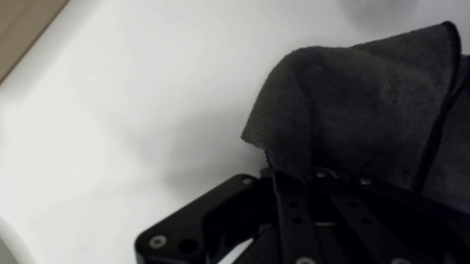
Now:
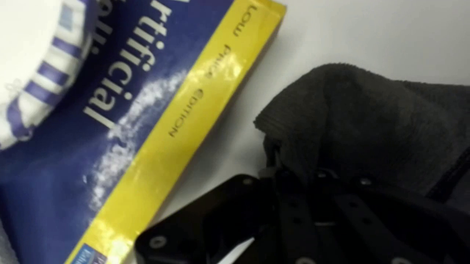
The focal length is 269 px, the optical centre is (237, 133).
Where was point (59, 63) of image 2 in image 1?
out of view
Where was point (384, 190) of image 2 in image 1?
on the gripper
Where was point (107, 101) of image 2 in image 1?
out of view
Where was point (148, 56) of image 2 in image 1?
out of view
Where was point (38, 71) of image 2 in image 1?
out of view
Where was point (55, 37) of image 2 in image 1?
out of view
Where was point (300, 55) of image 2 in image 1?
out of view
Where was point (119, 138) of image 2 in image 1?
out of view
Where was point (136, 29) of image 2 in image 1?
out of view
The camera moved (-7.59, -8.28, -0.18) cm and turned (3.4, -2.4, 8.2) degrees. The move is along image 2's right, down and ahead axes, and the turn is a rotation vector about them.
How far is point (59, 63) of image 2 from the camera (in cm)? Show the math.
Same point in image 1: out of view, so can't triangulate
Depth by eye ~ 9.7 cm
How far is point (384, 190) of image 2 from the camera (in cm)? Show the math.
Same point in image 1: it moves with the camera, so can't triangulate
Depth by eye ~ 11.4 cm
